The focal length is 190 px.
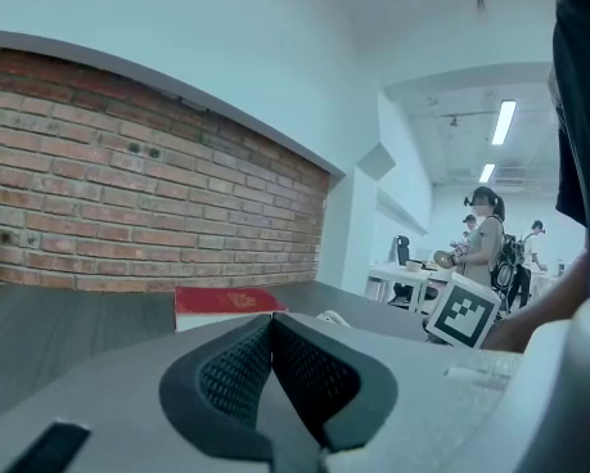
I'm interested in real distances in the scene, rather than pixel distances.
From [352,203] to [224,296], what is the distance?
980 millimetres

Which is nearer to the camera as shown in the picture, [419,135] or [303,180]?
[303,180]

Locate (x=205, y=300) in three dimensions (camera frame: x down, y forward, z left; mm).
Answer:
(166, 454, 223)

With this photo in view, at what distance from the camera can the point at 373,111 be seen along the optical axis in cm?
109.8

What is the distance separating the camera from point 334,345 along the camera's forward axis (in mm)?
79

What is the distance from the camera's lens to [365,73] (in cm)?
113.3

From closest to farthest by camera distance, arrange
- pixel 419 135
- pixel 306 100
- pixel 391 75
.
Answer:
pixel 306 100
pixel 391 75
pixel 419 135

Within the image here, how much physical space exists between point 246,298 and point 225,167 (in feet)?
1.786

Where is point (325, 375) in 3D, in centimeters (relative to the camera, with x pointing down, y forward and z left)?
(5.6, 7.1, -1.3)

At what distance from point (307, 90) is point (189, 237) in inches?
36.55

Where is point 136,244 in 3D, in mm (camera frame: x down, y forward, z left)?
(42, 546, 539)

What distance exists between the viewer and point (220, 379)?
68 mm

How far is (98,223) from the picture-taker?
0.441 m

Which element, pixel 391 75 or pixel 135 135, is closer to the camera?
pixel 135 135

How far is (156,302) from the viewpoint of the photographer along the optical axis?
45.3cm

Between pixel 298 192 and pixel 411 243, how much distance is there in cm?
366.5

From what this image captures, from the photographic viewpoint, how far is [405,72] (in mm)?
1034

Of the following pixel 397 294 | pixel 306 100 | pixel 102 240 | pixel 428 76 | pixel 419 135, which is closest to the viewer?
pixel 102 240

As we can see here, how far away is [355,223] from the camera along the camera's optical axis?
126.7 cm

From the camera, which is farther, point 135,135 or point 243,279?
point 243,279

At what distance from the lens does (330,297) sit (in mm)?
812

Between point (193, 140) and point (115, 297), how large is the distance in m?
0.606

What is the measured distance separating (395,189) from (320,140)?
4.898 ft
